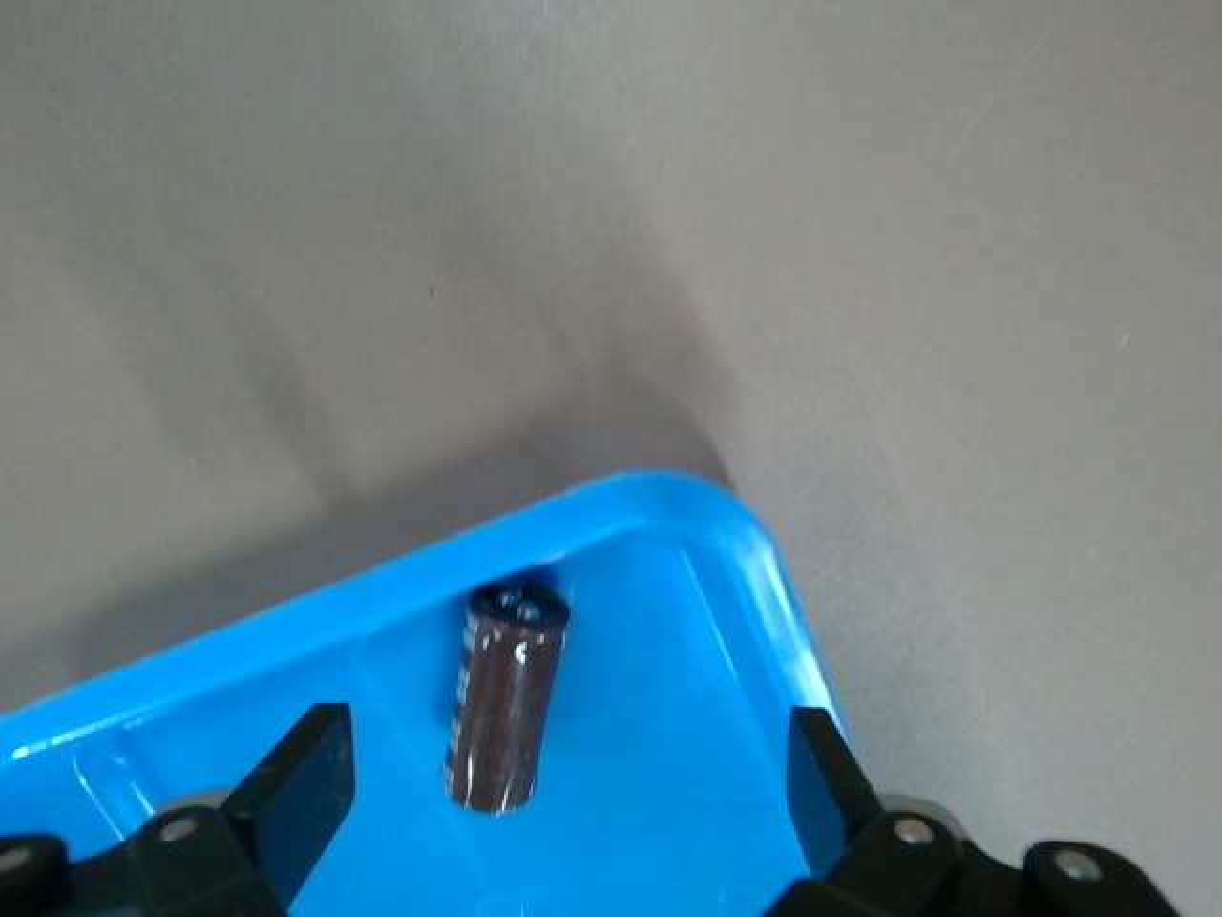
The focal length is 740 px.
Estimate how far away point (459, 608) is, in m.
0.228
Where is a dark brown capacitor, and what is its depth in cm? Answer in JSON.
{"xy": [508, 696], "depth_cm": 20.5}
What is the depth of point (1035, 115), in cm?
19.4
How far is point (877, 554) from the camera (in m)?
0.224
